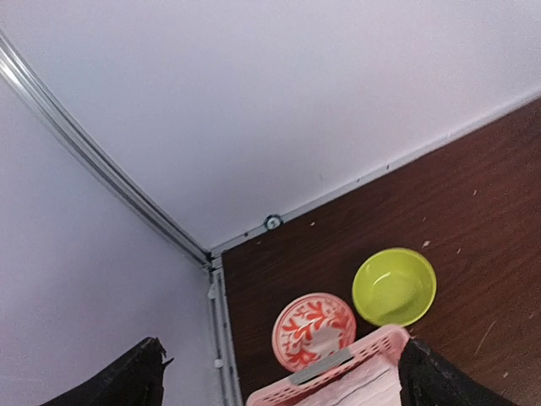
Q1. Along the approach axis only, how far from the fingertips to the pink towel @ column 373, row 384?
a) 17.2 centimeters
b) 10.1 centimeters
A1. b)

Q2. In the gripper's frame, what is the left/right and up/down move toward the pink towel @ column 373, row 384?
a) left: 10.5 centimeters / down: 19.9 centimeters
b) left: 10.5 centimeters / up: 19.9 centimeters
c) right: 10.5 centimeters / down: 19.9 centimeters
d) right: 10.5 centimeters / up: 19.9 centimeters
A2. c)

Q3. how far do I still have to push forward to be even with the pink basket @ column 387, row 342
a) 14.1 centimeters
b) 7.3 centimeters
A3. a)

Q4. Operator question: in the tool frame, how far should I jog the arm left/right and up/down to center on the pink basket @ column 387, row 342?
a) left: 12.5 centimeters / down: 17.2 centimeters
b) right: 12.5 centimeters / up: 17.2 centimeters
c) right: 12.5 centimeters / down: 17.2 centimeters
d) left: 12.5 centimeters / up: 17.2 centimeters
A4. c)

